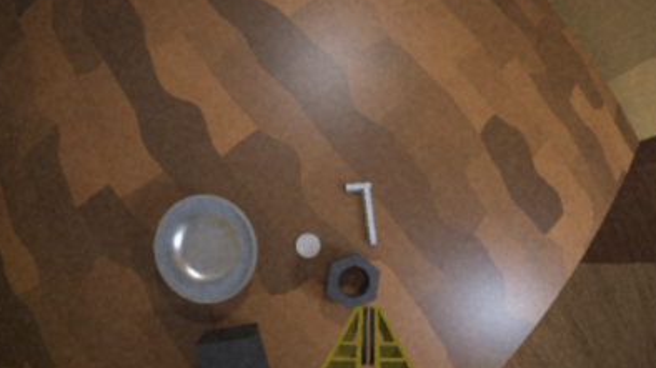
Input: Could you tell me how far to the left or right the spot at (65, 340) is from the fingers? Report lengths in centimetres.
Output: The side-to-side move that centers the gripper on the spot at (65, 340) is 26.1 cm left.
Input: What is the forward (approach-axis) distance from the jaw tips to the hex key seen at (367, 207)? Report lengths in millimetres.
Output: Only counting the approach direction, the hex key seen at (367, 207) is forward of the fingertip plane by 127 mm.
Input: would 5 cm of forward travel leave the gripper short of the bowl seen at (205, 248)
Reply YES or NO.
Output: YES
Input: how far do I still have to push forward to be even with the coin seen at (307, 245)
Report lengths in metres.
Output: The coin seen at (307, 245) lies ahead of the gripper tips, along the gripper axis, by 0.106 m.
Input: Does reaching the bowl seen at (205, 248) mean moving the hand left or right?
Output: To line up with the bowl seen at (205, 248), the gripper must shift left.
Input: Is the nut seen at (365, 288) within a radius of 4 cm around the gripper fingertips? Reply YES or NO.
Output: NO
